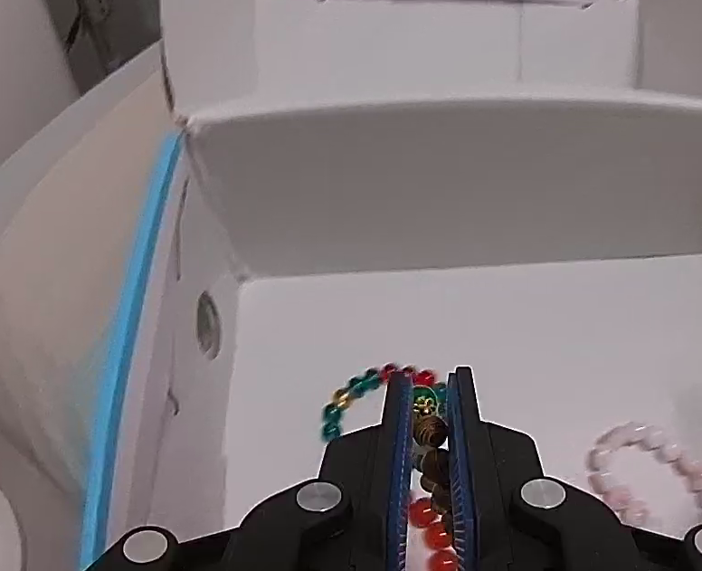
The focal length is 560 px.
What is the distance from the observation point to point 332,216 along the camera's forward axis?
0.294 metres

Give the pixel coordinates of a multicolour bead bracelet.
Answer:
(355,398)

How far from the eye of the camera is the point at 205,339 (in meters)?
0.269

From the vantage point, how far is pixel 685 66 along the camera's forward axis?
34.9cm

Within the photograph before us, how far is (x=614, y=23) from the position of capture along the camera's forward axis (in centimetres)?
41.7

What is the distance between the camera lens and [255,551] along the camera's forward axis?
0.065 m

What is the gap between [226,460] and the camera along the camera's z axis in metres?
0.272

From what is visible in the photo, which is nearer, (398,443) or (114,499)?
(398,443)

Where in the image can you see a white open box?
(484, 180)

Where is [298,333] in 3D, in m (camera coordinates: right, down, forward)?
(-0.030, 0.027, 0.312)

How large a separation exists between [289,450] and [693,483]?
20.9 centimetres

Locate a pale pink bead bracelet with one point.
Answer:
(648, 469)

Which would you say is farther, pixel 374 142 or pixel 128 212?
pixel 128 212

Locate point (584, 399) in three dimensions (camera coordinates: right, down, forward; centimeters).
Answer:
(12.2, 6.2, 27.2)

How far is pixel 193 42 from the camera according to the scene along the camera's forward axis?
0.263 metres

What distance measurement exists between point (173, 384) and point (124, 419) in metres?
0.050

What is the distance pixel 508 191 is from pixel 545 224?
37 mm

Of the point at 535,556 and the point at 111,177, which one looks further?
the point at 111,177

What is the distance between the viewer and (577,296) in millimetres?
309

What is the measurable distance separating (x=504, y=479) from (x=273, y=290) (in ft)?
0.854

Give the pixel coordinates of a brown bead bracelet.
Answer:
(432,452)
